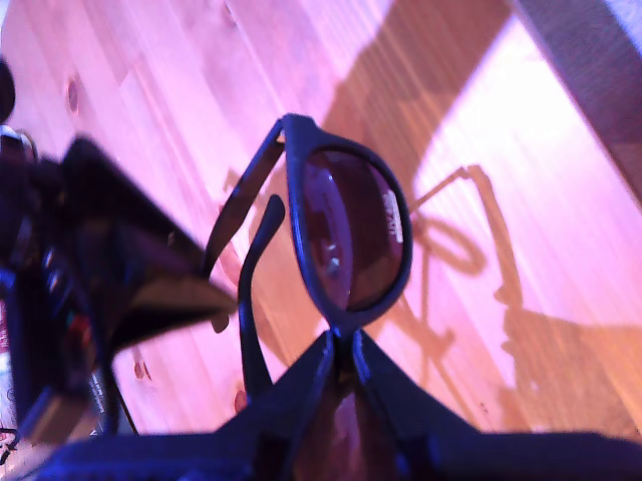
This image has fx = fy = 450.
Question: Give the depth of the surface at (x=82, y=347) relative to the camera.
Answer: 5.5 in

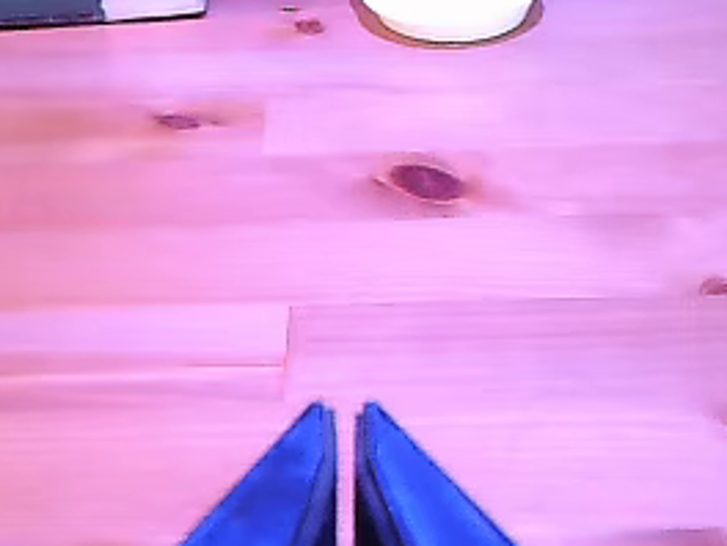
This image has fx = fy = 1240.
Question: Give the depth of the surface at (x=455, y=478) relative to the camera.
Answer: 12.9 in

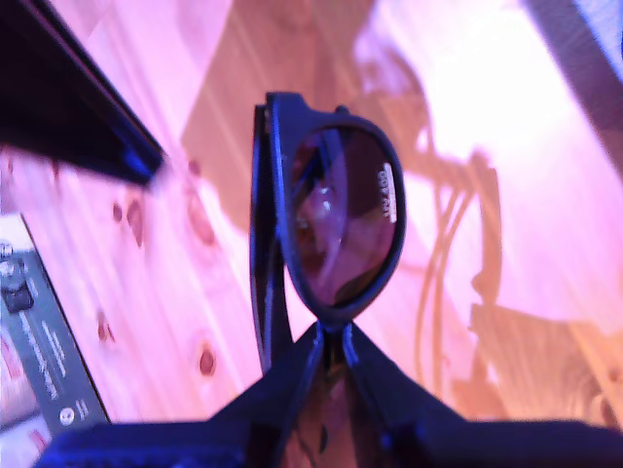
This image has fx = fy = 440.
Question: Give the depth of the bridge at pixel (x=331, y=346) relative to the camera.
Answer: 4.7 in

